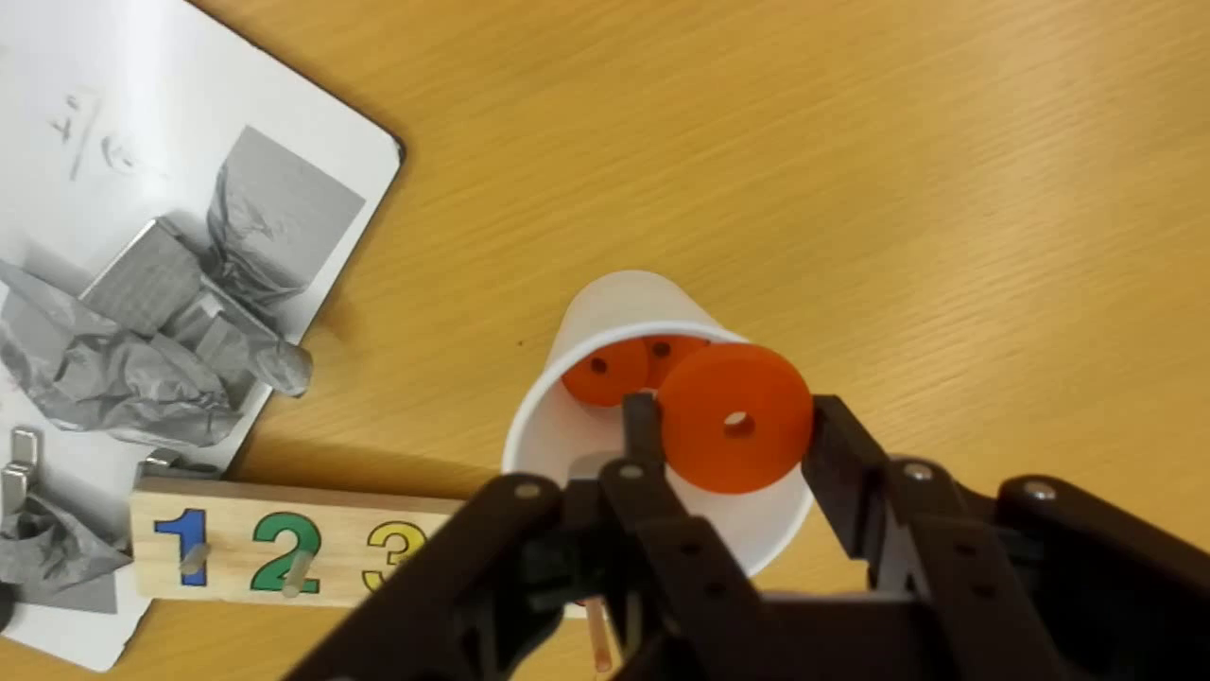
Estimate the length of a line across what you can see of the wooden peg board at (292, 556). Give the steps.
Actual span: about 5.1 cm
Edges: (289, 605), (297, 488)
Span in pixels = sqrt((297 - 289)^2 + (605 - 488)^2) = 117 px
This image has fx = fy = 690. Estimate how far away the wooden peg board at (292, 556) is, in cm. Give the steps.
Distance = focal length * actual span / span in pixels = 690 * 5.1 / 117 = 30.1 cm
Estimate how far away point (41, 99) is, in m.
0.240
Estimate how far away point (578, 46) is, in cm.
24.9
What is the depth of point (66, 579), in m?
0.290
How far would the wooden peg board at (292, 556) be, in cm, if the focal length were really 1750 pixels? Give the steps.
Distance = focal length * actual span / span in pixels = 1750 * 5.1 / 117 = 76.3 cm
